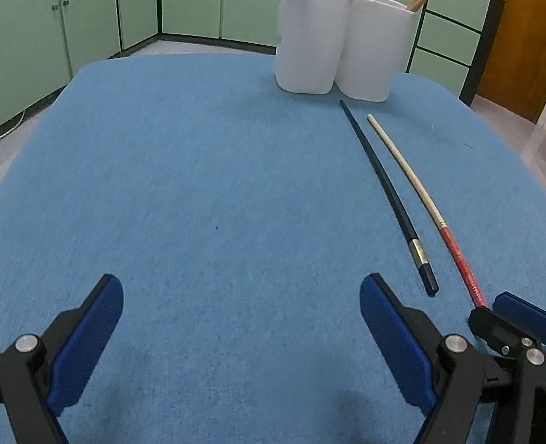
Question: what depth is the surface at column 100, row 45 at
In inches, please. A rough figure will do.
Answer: around 53 in

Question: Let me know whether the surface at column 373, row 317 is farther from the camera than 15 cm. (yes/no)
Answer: no

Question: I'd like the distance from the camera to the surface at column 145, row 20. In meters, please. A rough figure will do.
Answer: around 1.65 m

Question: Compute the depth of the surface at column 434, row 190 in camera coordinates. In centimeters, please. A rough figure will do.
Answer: around 26 cm

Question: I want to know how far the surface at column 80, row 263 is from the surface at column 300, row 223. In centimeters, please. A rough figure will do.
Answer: around 14 cm

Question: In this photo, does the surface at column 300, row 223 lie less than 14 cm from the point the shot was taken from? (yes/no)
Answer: no

